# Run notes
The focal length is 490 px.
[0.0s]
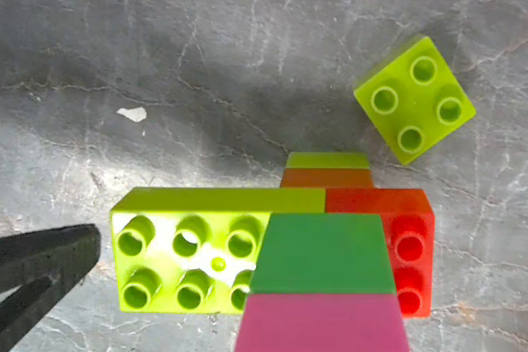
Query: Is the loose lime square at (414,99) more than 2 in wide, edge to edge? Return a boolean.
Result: false
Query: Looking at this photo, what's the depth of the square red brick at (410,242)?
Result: 5.7 in
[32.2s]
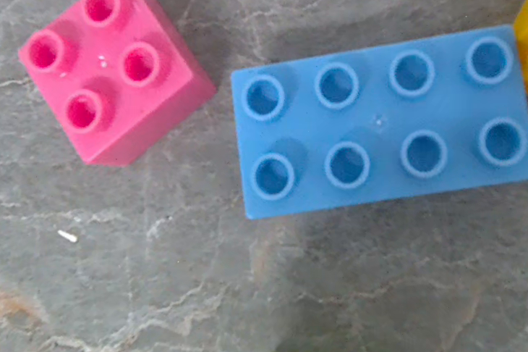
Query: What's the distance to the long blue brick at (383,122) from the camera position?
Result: 4.2 in
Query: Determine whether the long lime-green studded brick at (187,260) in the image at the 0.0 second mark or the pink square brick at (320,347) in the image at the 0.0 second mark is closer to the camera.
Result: the pink square brick
